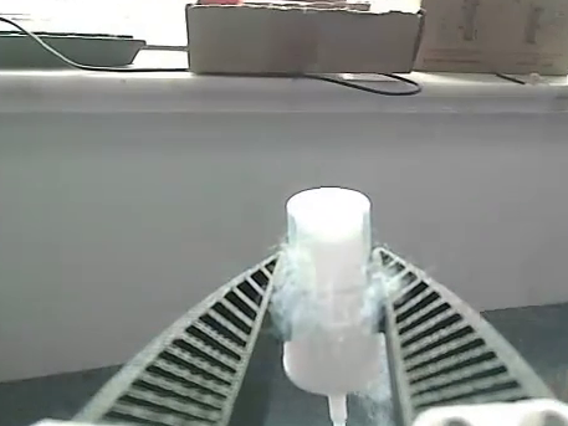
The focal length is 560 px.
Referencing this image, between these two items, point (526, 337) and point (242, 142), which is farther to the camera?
point (526, 337)

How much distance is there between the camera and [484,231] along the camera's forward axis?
58.8 cm

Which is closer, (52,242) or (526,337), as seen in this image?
(52,242)

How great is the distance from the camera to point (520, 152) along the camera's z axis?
56.1 centimetres

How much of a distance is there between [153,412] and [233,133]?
1.320ft

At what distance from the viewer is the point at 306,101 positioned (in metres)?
0.462

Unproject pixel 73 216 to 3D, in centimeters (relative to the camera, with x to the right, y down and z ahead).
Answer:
(-17.0, 0.2, 47.0)

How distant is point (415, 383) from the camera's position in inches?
3.71

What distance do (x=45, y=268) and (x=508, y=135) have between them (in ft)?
1.455

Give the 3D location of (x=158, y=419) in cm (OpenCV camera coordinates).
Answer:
(-1.9, 3.2, 9.0)

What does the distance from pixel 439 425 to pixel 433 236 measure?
1.674 feet

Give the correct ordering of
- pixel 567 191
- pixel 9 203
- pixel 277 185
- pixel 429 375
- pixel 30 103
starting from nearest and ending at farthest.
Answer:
1. pixel 429 375
2. pixel 30 103
3. pixel 9 203
4. pixel 277 185
5. pixel 567 191

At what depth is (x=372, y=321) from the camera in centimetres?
11.6

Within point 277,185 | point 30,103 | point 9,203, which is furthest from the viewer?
point 277,185

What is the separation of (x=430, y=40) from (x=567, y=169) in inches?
8.41

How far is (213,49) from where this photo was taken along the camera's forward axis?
0.433 meters

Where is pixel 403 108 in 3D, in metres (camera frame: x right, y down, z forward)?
(0.104, -0.091, 0.482)

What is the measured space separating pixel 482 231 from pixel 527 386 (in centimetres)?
53.0

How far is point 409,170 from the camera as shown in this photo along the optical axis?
537 millimetres

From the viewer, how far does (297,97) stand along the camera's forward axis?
18.01 inches

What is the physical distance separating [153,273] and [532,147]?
1.292 feet

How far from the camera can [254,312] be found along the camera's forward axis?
0.118 m

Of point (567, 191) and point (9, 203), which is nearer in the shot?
point (9, 203)
